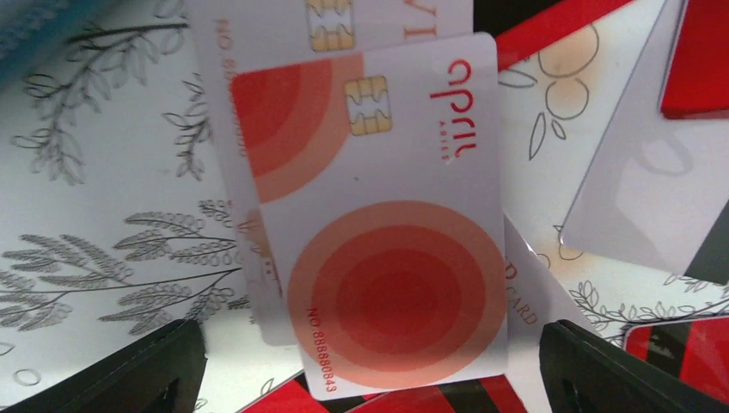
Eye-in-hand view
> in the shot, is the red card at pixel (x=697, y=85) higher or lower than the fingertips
Higher
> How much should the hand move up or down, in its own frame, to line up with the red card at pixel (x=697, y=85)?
Up 2.4 inches
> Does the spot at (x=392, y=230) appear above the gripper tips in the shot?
Yes
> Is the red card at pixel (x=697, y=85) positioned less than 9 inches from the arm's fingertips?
Yes
